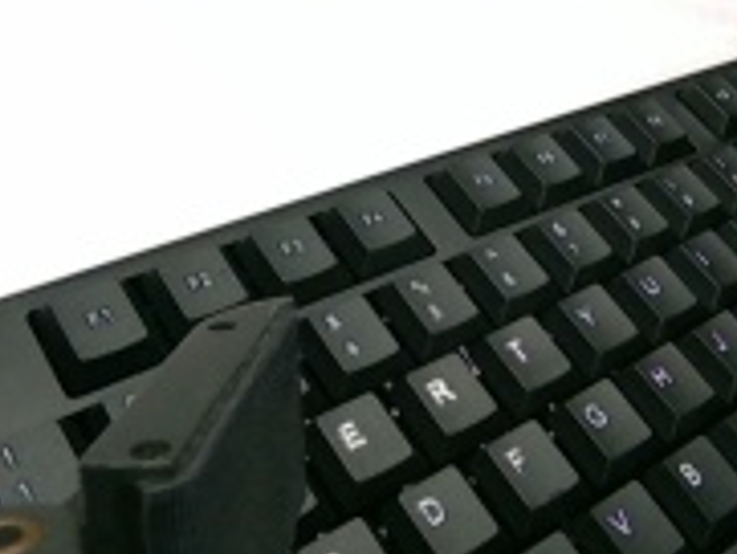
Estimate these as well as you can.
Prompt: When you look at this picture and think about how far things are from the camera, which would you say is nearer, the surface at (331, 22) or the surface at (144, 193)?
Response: The surface at (144, 193)

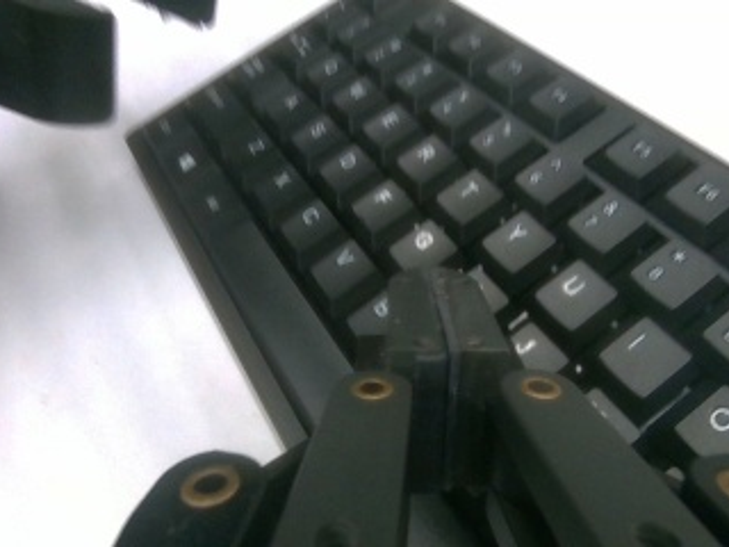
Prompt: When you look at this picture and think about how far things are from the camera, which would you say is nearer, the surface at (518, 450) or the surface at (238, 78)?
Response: The surface at (518, 450)

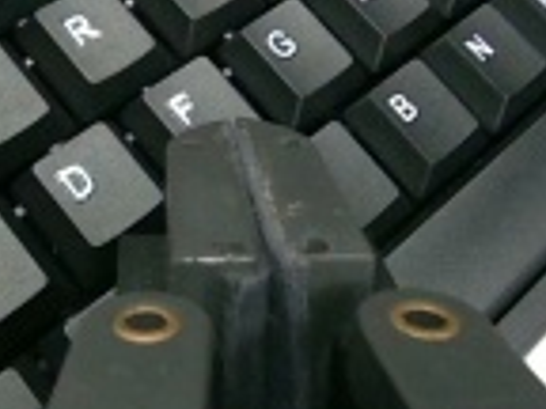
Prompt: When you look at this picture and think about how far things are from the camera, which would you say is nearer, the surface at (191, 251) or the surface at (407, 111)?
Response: The surface at (191, 251)

